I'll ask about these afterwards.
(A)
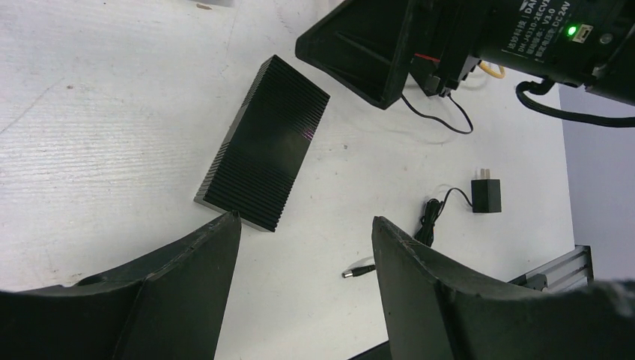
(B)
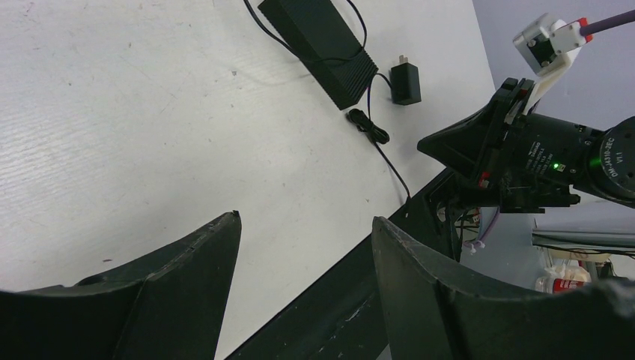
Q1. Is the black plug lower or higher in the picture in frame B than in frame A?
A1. higher

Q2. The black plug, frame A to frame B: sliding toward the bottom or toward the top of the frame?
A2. toward the top

